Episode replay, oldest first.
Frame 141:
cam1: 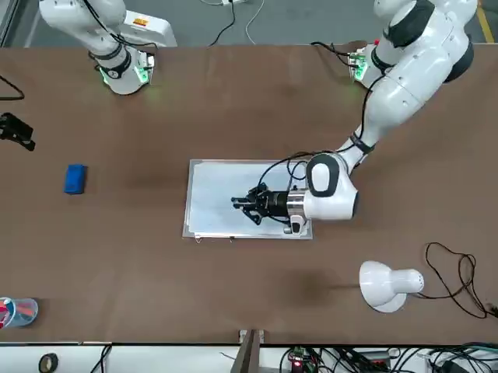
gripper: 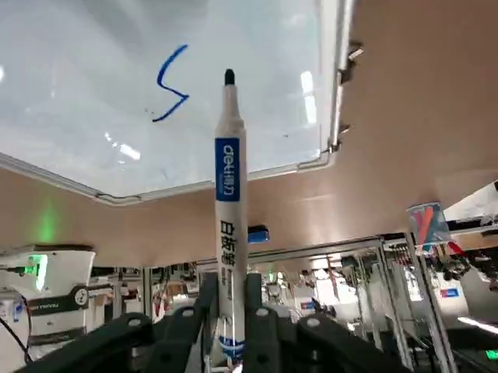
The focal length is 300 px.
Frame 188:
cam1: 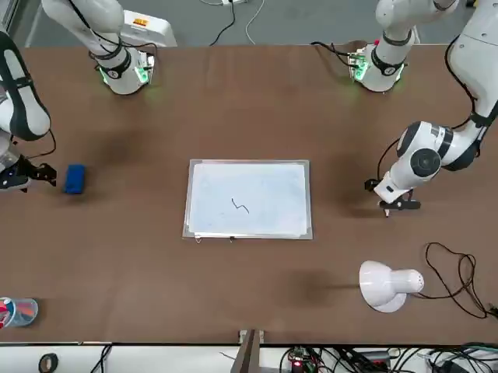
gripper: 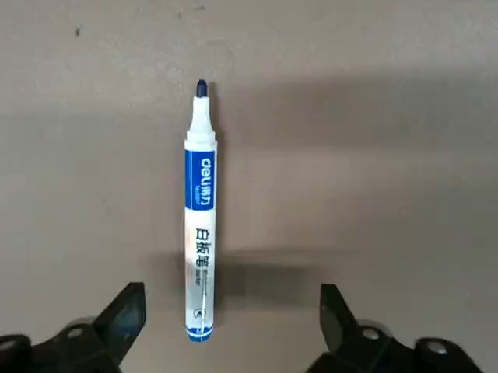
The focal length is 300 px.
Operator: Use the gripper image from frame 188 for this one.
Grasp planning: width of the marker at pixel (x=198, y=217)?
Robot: about 1.5 cm
